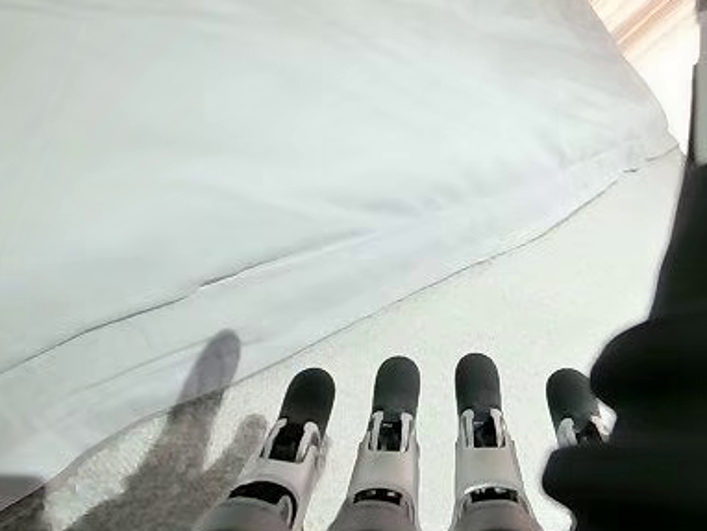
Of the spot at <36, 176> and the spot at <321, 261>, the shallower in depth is the spot at <36, 176>.
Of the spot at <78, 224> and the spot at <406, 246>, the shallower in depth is the spot at <78, 224>.
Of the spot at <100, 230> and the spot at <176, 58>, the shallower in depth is the spot at <100, 230>.
